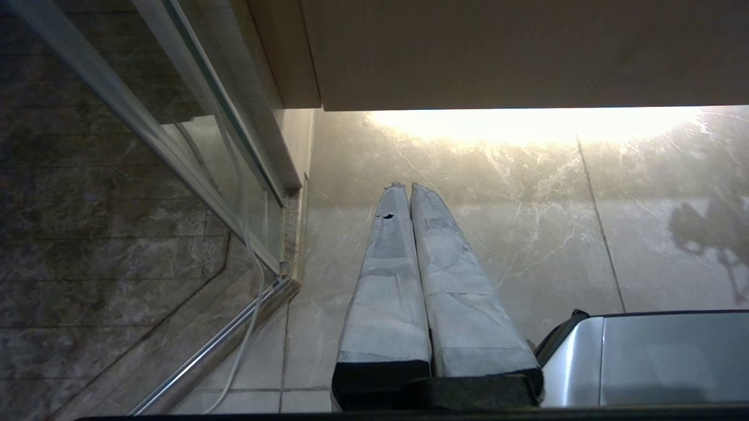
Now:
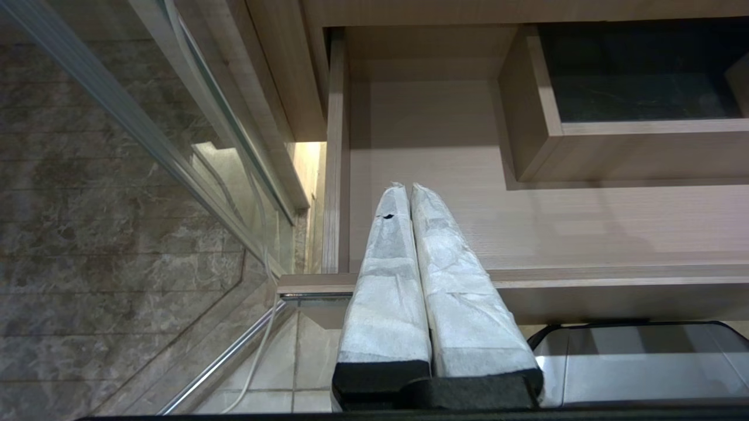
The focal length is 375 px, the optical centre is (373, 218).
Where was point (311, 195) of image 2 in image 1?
[303, 174]
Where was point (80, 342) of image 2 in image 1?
[41, 336]
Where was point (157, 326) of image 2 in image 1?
[129, 318]
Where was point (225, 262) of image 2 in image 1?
[207, 248]
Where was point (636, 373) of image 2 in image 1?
[683, 371]
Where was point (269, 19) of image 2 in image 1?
out of view
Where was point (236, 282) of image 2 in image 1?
[219, 269]
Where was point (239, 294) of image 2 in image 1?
[222, 283]
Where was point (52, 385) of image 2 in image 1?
[7, 384]
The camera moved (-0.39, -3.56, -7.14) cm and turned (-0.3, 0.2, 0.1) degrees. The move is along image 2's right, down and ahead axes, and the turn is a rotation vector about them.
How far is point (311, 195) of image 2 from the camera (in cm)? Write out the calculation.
In image 1: (303, 174)
Lens distortion: small
With the camera's turn undone = (303, 174) rotated by (0.3, -0.2, -0.1) degrees = (302, 172)
Shift in y = 172 − 195 = -23 px
Pixels from centre = 172 − 218 = -46 px
Depth = (focal length × move down − pixels from centre × move ahead) ÷ shift = (375 × (-3.56) − (-46) × (-7.14)) ÷ (-23) = (-1335 − 328.44) ÷ (-23) = -1663.44 ÷ (-23) = 72.3 cm
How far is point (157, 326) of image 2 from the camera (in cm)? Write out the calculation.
In image 1: (129, 318)
Lens distortion: small
With the camera's turn undone = (129, 318) rotated by (0.3, -0.2, -0.1) degrees = (128, 317)
Shift in x = 128 − 157 = -29 px
Pixels from centre = 128 − 373 = -245 px
Depth = (focal length × move right − pixels from centre × move ahead) ÷ shift = (375 × (-0.39) − (-245) × (-7.14)) ÷ (-29) = (-146.25 − 1749.3) ÷ (-29) = -1895.55 ÷ (-29) = 65.4 cm
